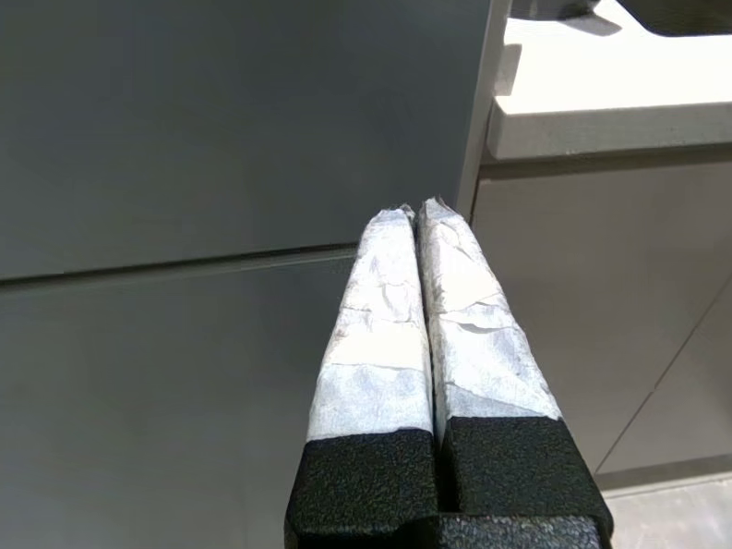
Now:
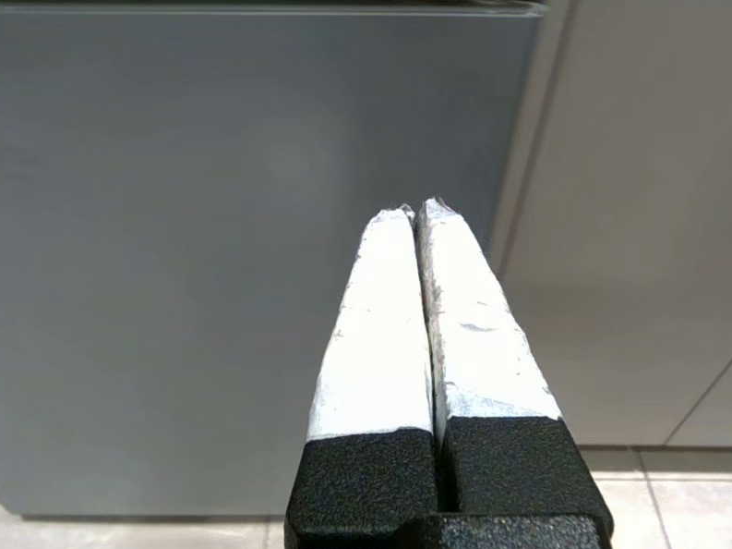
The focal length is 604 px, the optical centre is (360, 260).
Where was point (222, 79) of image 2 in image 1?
[189, 321]
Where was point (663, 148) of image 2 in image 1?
[561, 278]
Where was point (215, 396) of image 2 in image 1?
[195, 522]
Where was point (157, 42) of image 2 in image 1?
[131, 306]
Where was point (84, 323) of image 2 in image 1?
[69, 492]
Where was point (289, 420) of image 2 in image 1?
[264, 528]
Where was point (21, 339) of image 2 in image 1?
[8, 512]
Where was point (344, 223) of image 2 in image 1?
[303, 394]
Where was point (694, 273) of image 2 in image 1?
[600, 355]
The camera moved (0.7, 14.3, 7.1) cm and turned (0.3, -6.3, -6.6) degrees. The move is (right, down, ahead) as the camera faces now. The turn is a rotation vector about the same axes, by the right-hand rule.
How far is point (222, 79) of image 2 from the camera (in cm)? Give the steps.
In image 1: (189, 321)
Lens distortion: small
With the camera's turn undone = (189, 321) rotated by (-0.3, 6.3, 6.6) degrees = (253, 307)
Shift in y = 307 − 79 = 228 px
Pixels from centre = 307 − 260 = 47 px
Depth = (focal length × move down − pixels from centre × move ahead) ÷ shift = (604 × 14.3 − 47 × 7.1) ÷ 228 = (8637.2 − 333.7) ÷ 228 = 8303.5 ÷ 228 = 36.4 cm
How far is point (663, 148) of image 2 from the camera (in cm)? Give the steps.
In image 1: (561, 278)
Lens distortion: small
With the camera's turn undone = (561, 278) rotated by (-0.3, 6.3, 6.6) degrees = (634, 310)
Shift in y = 310 − 148 = 162 px
Pixels from centre = 310 − 260 = 50 px
Depth = (focal length × move down − pixels from centre × move ahead) ÷ shift = (604 × 14.3 − 50 × 7.1) ÷ 162 = (8637.2 − 355) ÷ 162 = 8282.2 ÷ 162 = 51.1 cm
